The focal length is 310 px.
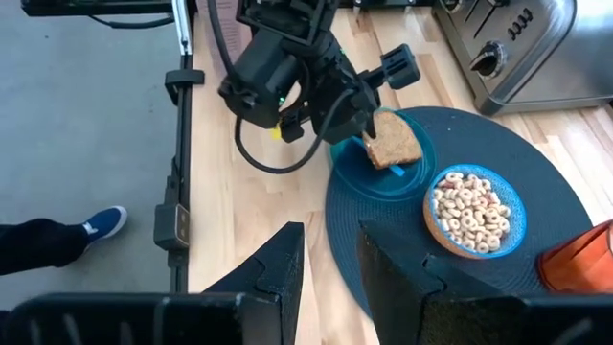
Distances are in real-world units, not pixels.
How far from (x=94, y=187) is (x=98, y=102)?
1.543 ft

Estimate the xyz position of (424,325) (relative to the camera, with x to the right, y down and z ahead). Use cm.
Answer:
(2.4, 2.9, 6.0)

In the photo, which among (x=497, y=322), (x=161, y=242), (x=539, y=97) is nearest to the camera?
(x=497, y=322)

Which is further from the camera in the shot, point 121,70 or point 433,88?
point 121,70

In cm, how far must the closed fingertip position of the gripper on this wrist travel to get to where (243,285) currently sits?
5.3

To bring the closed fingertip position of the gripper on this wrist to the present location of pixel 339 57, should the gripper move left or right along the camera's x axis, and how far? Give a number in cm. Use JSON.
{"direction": "right", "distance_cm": 2.7}

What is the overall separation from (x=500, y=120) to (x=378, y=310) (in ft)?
1.794

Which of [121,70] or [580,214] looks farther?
[121,70]

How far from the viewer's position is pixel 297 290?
8.1 centimetres

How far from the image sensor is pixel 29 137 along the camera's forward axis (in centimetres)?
141.8

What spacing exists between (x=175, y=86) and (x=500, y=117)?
0.541 meters

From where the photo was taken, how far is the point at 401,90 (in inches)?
20.82

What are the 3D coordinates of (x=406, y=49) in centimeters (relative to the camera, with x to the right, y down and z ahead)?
(10.9, -13.4, 32.8)

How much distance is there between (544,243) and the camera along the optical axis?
423 millimetres

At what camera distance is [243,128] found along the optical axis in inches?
18.59

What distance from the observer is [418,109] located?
1.674ft

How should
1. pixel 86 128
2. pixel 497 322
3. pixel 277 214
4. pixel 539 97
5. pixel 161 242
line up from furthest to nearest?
pixel 86 128
pixel 539 97
pixel 277 214
pixel 161 242
pixel 497 322

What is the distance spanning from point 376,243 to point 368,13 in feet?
2.079

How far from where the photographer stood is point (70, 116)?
4.860 ft

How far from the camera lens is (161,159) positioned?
1419 millimetres

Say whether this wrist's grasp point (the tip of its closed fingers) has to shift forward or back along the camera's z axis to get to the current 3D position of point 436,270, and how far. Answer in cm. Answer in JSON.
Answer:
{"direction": "back", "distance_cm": 4.2}

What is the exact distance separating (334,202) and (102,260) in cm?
118.0

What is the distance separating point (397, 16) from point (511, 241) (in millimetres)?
469

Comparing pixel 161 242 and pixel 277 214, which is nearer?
pixel 161 242

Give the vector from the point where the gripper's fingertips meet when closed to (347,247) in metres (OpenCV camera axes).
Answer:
(0.045, 0.075, 0.290)

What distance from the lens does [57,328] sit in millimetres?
36

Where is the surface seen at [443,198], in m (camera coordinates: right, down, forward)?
(0.176, 0.030, 0.389)
